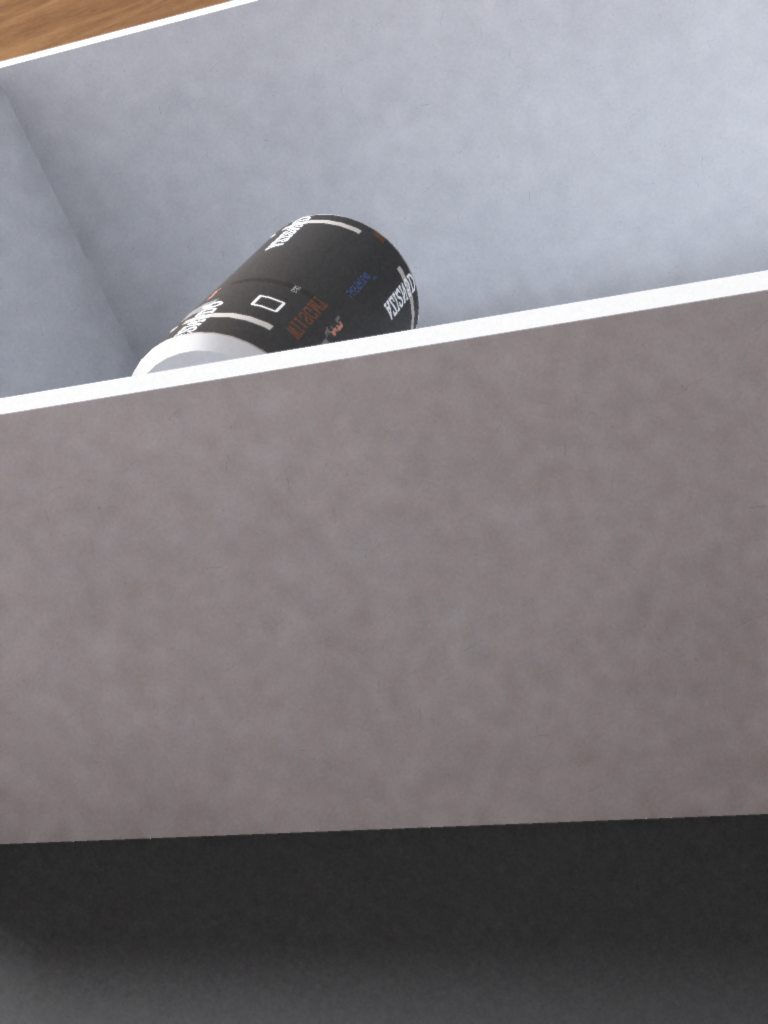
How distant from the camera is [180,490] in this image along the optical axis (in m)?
0.404

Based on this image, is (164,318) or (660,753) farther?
(164,318)

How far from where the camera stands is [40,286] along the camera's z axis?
68.6 centimetres

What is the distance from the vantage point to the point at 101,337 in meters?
0.730

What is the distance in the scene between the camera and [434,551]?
398 mm

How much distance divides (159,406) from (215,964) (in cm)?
17.6

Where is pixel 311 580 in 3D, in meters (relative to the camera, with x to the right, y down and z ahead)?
(-0.020, 0.019, 0.415)

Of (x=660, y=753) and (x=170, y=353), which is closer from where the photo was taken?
(x=660, y=753)

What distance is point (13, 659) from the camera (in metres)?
0.464

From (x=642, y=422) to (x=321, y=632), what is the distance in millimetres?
118

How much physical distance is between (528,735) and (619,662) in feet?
0.136

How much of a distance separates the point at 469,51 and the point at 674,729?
0.318 m

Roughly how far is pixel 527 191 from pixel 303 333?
0.203 m

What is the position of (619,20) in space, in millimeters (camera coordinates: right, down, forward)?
(92, -192, 596)

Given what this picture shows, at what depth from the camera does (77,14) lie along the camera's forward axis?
9.412ft

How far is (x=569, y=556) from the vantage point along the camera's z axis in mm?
389

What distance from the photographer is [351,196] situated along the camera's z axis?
672mm

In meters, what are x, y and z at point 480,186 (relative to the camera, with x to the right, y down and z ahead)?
(0.041, -0.139, 0.656)

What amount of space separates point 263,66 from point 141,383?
0.297 metres

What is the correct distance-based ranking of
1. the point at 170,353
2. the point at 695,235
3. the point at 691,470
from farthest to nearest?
the point at 695,235 > the point at 170,353 > the point at 691,470

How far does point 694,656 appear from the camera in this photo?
0.402 metres

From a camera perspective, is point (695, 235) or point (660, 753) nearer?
point (660, 753)

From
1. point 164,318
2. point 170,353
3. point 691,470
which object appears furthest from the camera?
point 164,318
